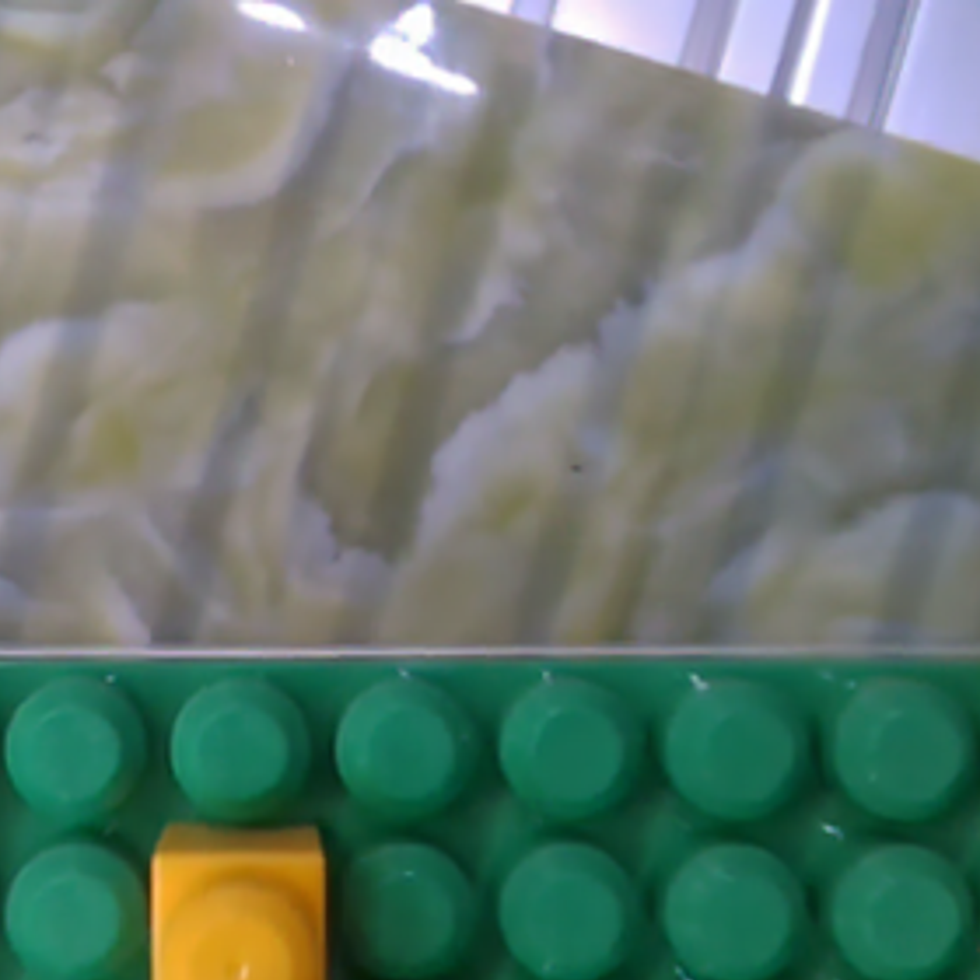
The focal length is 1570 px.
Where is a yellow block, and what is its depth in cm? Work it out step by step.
Pixel: (236, 876)
Opposite edges: (152, 929), (323, 929)
Size in pixels = 323 - 152 = 171 px
True size ≈ 3.0 cm
Depth = focal length · true size / size in pixels = 1570 · 3.0 / 171 = 27.5 cm
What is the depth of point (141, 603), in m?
0.36
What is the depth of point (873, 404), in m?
0.36
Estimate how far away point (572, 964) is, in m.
0.30
